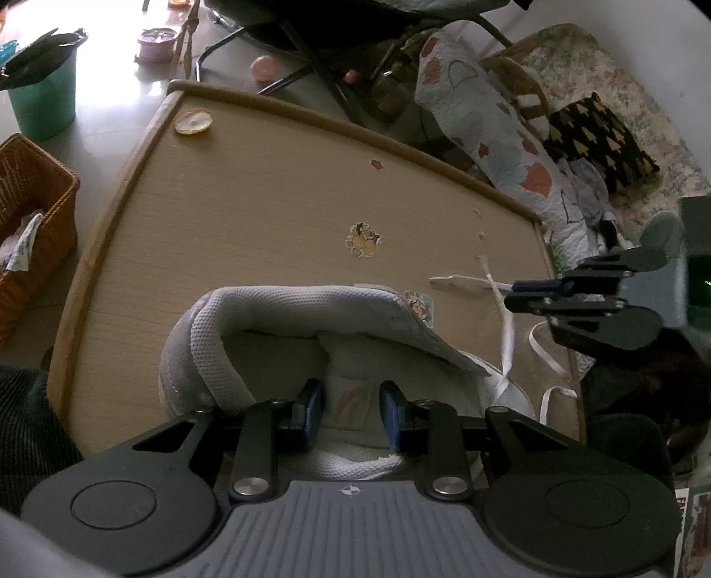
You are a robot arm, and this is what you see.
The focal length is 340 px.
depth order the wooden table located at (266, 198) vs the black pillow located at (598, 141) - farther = The black pillow.
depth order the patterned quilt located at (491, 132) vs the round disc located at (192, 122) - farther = The patterned quilt.
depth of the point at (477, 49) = 129 cm.
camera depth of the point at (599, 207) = 82 cm.
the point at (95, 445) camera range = 12 cm.
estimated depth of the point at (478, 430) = 9 cm.
